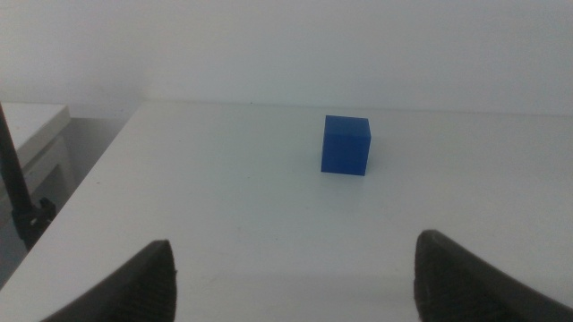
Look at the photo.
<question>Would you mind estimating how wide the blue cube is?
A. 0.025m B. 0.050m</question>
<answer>B</answer>
